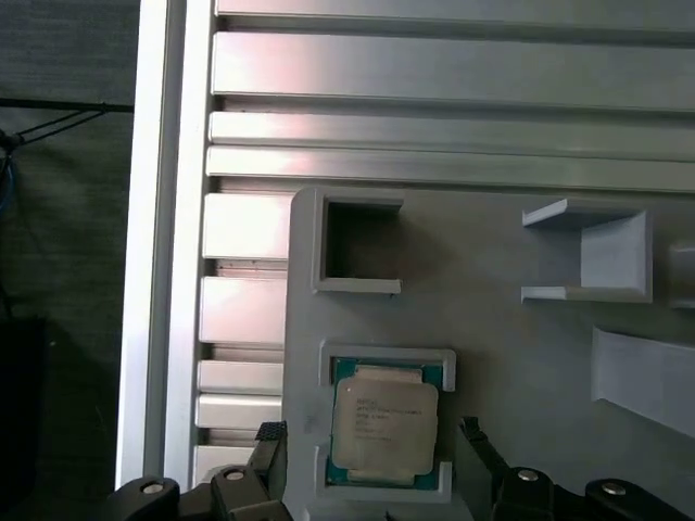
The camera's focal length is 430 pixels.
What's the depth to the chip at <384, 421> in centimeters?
18.0
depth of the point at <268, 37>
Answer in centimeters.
20.9
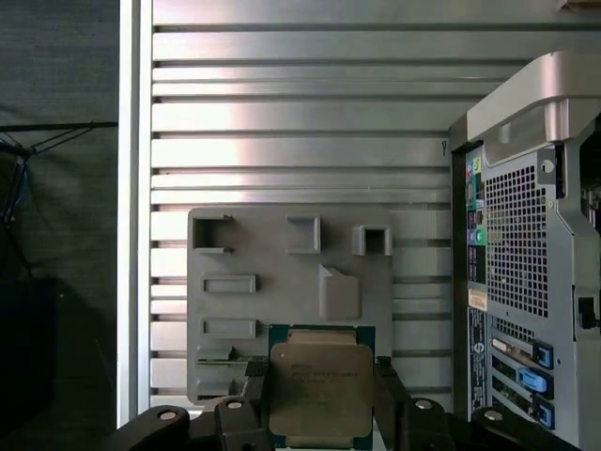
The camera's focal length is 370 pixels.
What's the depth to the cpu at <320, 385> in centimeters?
15.2
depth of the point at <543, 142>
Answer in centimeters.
26.0
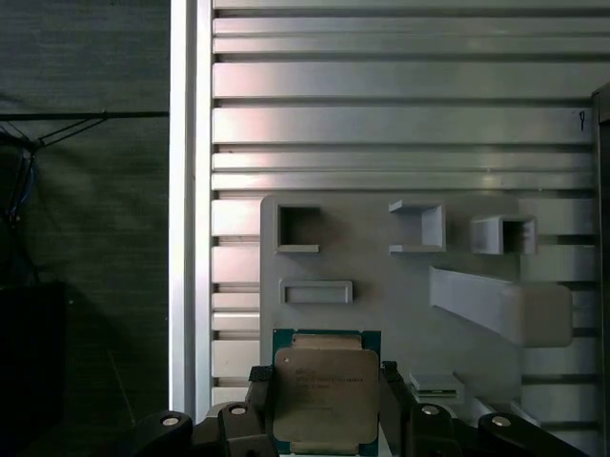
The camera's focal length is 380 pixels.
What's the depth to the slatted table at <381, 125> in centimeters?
32.6
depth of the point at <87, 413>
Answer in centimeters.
115.8
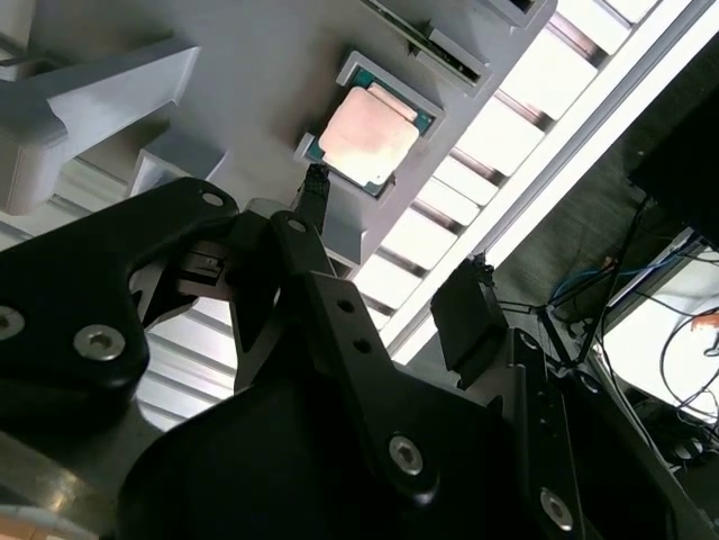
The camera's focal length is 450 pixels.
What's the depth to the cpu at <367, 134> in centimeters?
23.4
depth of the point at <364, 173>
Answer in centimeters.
24.7
